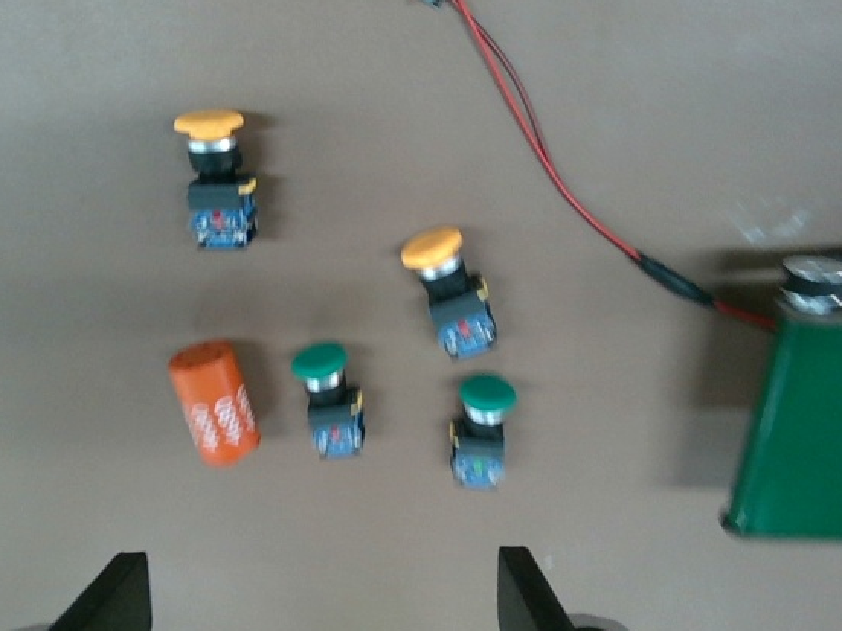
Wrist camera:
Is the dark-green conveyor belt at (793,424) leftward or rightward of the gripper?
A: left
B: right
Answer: B
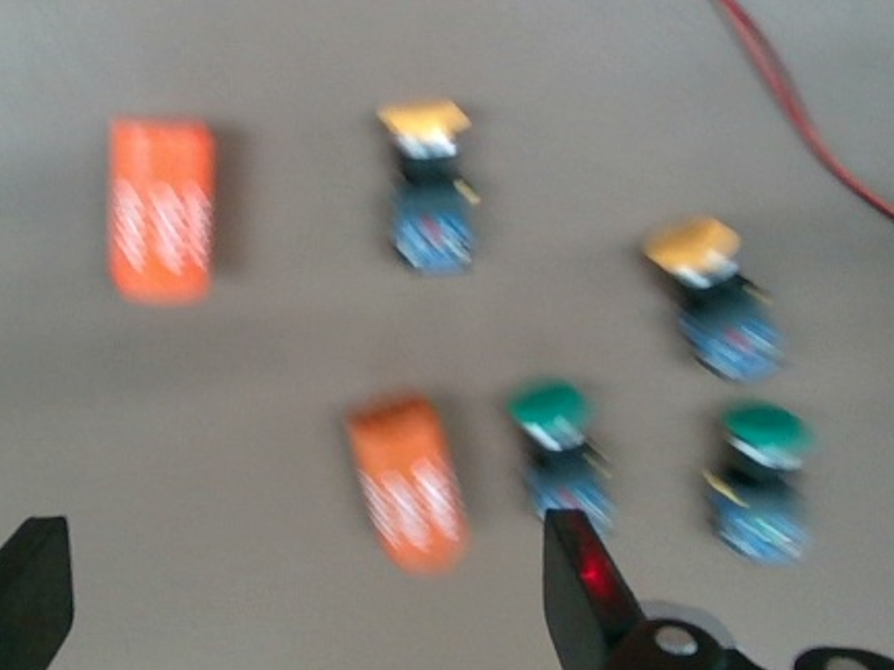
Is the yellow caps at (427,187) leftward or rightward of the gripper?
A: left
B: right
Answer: B
